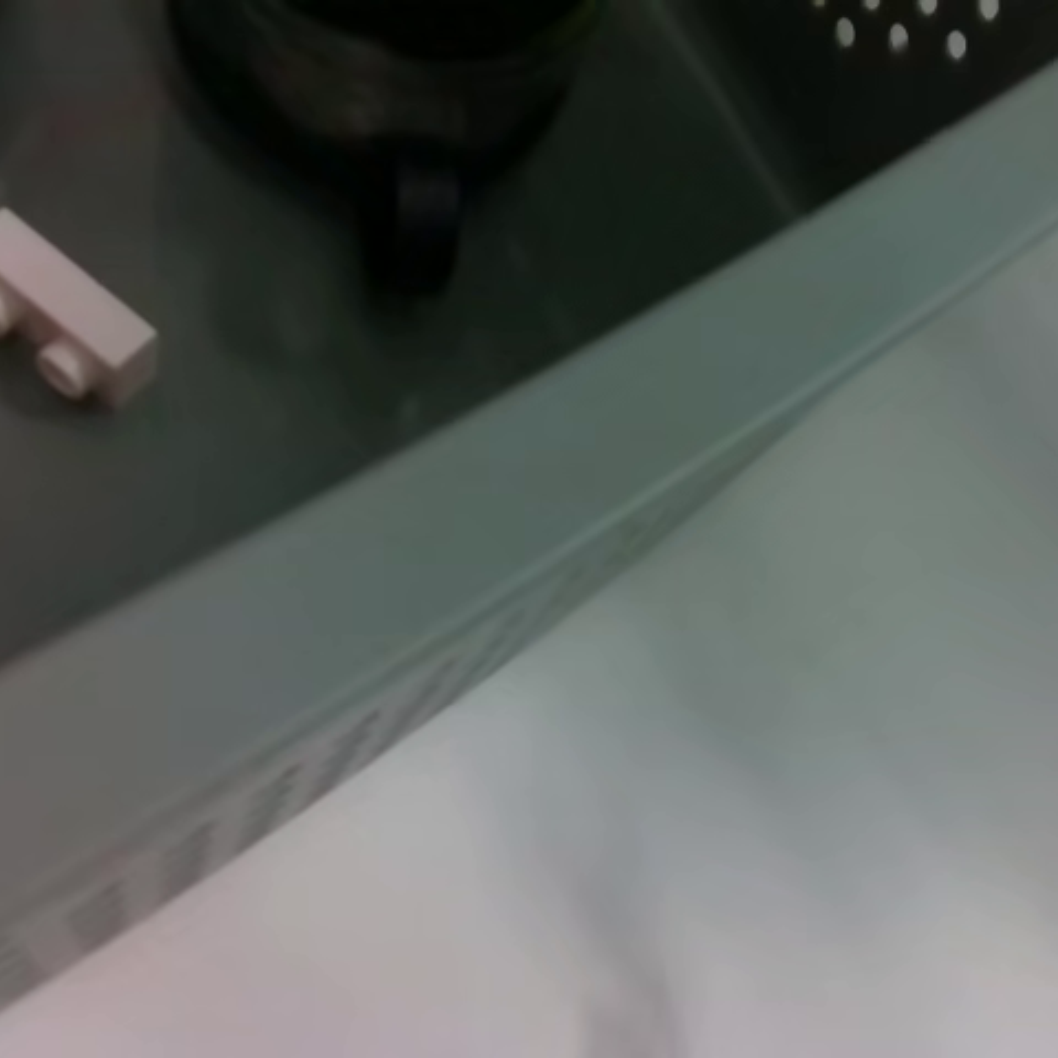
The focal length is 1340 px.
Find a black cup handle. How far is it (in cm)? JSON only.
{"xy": [413, 199], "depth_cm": 22.8}
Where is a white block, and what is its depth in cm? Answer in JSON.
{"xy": [27, 287], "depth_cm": 21.9}
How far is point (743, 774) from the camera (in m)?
0.251
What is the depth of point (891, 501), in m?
0.283
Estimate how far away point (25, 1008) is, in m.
0.200
